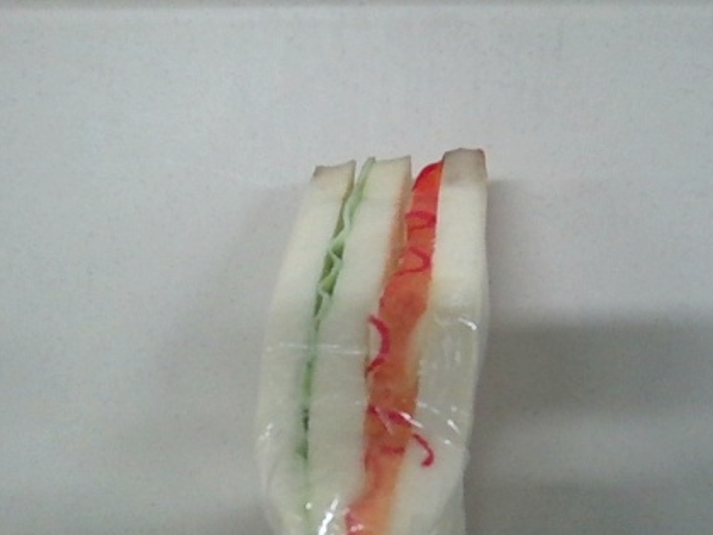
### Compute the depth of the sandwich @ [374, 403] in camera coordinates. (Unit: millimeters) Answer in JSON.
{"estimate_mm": 132}

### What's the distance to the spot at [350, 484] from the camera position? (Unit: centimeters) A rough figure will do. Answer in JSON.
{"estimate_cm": 12}

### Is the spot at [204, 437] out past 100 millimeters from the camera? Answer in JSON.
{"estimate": true}

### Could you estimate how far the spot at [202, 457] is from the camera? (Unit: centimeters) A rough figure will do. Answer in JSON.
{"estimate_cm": 22}

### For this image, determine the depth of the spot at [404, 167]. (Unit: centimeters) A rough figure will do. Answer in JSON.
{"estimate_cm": 17}

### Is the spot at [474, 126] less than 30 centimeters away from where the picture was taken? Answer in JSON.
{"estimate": true}

